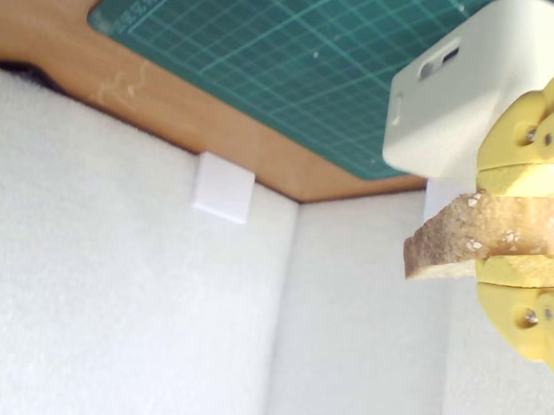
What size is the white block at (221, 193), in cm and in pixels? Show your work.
True span ~ 6.6 cm
Edges: (217, 215), (228, 161)
Apparent span = sqrt((228 - 217)**2 + (215 - 161)**2) = 55 px
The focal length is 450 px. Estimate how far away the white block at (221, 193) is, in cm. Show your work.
Depth = focal length * true span / apparent span = 450 * 6.6 / 55 = 54.0 cm
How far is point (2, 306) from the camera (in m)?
0.39
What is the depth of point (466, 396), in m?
0.41
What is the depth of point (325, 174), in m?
0.52
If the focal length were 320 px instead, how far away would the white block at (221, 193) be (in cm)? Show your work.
Depth = focal length * true span / apparent span = 320 * 6.6 / 55 = 38.4 cm
